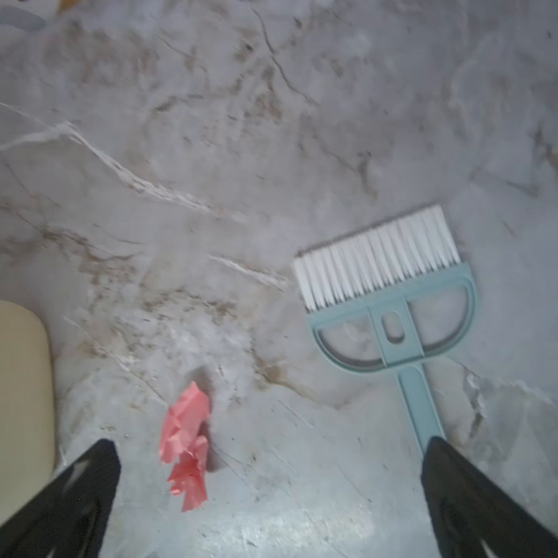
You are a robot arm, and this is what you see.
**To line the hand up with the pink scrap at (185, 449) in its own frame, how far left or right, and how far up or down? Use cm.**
Shift 6.1 cm to the left and 12.7 cm down.

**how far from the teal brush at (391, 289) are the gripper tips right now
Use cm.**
Around 15.0 cm, I'd say.

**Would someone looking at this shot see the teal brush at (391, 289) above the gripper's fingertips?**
Yes.

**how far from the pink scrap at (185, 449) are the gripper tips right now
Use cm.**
Around 17.0 cm, I'd say.

